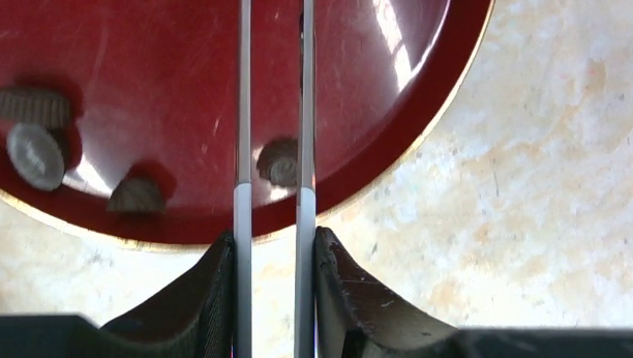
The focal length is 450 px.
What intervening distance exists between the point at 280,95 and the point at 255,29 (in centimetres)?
3.7

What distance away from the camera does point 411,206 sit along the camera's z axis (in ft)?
0.93

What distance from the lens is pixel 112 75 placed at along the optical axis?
22.3 cm

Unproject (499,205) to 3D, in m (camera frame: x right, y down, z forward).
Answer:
(0.115, 0.017, 0.294)

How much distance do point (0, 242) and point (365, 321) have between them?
10.02 inches

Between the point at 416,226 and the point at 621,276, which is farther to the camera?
the point at 621,276

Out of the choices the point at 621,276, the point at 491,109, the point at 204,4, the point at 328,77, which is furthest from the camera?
the point at 621,276

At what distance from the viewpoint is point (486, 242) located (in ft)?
0.99

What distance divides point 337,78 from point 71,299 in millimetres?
207

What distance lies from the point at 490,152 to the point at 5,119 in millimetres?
265

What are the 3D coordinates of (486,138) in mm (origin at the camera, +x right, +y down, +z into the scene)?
(101, -24, 277)

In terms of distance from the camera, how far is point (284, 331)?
0.30 metres

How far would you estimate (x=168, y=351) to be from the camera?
0.05 m

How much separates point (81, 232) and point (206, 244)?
65mm

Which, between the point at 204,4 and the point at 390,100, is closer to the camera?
the point at 204,4

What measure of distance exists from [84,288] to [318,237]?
0.20 metres

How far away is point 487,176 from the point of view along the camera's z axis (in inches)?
11.24

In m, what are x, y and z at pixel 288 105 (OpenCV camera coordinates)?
(-0.016, -0.040, 0.245)

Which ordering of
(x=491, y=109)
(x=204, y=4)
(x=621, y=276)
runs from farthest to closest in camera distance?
(x=621, y=276) → (x=491, y=109) → (x=204, y=4)

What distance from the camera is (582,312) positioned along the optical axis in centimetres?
33.5

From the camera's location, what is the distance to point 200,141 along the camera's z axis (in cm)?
24.3

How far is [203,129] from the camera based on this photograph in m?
0.24
